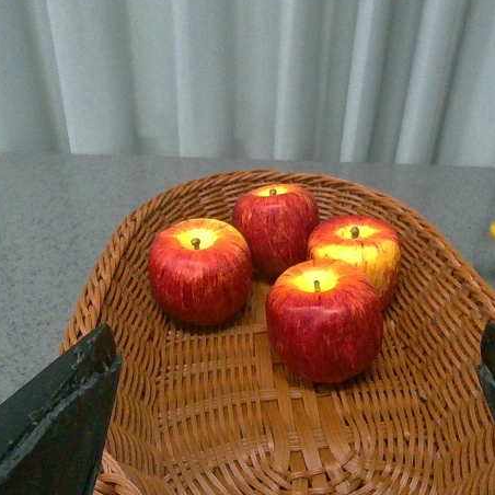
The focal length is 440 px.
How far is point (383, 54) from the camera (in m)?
0.588
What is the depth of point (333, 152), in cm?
66.5
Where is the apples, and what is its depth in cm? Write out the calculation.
Location: (323, 320)
Opposite edges: (324, 260), (324, 383)
Span in the image = 383 − 260 = 123 px
Physical span ≈ 7.3 cm
Distance = focal length × physical span / span in the image = 440 × 7.3 / 123 = 26.1 cm
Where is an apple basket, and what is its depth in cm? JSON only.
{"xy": [122, 254], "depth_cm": 29.6}
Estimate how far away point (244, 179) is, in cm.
41.0
